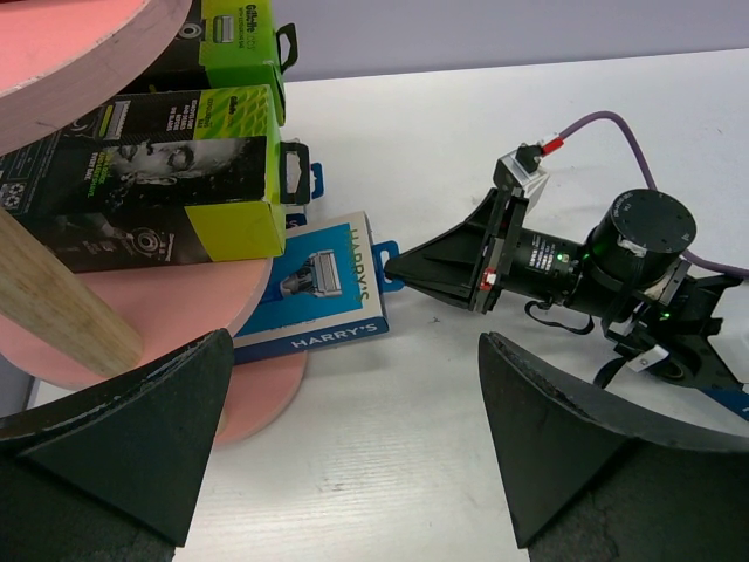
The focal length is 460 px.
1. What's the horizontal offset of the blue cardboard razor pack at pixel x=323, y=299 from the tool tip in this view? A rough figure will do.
Probably 38 millimeters to the left.
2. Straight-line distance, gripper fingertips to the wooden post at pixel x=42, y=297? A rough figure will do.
It's 130 millimeters.
